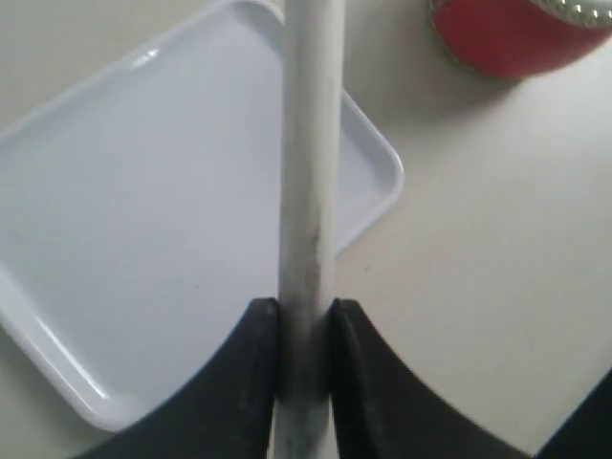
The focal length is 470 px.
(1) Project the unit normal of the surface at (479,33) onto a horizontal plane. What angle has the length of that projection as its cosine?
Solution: 4 degrees.
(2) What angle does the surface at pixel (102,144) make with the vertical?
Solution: 89 degrees.
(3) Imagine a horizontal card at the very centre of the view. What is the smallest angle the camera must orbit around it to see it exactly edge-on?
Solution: 75 degrees.
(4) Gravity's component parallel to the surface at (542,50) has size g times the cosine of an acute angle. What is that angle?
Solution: 4 degrees.
